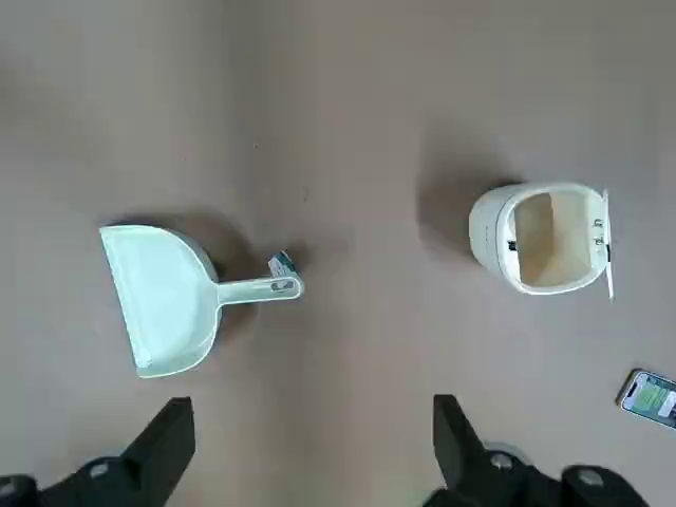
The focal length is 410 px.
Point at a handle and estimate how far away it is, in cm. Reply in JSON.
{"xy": [282, 287], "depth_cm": 53.8}
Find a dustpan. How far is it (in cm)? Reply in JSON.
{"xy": [172, 296], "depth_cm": 61.6}
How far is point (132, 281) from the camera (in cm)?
61.2
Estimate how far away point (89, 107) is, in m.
0.57
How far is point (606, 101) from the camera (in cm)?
57.2
